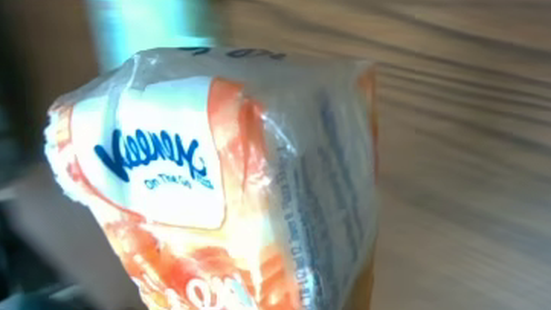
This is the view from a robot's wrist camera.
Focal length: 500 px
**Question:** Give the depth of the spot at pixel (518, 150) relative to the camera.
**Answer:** Roughly 17.1 cm

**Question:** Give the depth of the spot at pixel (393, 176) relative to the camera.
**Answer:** Roughly 21.9 cm

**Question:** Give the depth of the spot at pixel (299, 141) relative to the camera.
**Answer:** Roughly 7.5 cm

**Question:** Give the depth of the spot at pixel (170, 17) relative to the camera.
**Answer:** Roughly 26.3 cm

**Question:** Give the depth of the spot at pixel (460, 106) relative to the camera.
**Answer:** Roughly 18.4 cm

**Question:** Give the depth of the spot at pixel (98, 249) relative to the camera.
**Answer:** Roughly 59.0 cm

